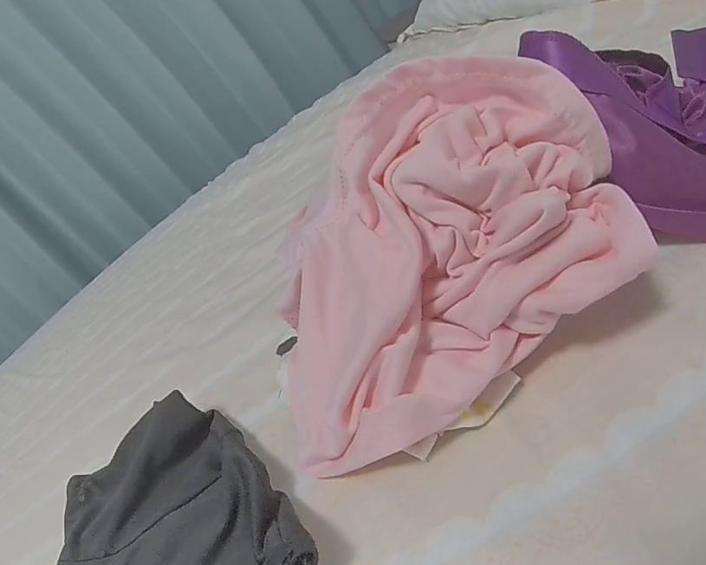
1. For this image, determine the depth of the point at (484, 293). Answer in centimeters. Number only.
20.7
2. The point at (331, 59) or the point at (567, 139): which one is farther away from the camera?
point at (331, 59)
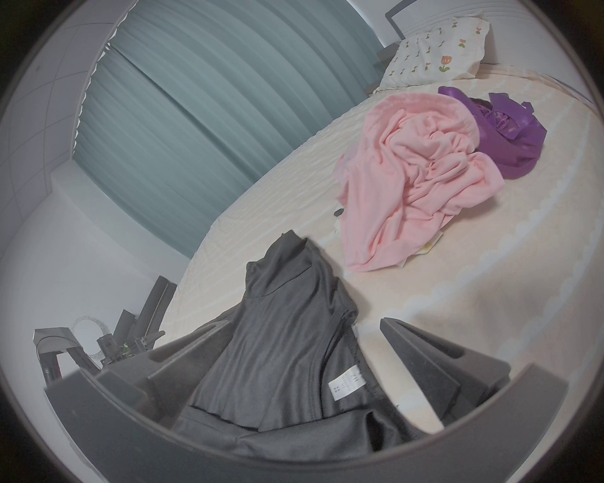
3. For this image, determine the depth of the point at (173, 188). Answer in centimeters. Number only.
144.8
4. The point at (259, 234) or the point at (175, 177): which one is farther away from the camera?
point at (175, 177)
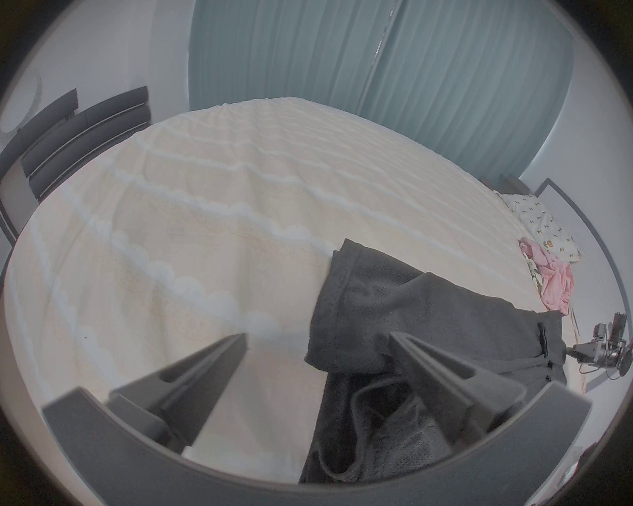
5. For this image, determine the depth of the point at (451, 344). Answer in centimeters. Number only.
10.6
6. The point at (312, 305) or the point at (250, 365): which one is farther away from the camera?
point at (312, 305)
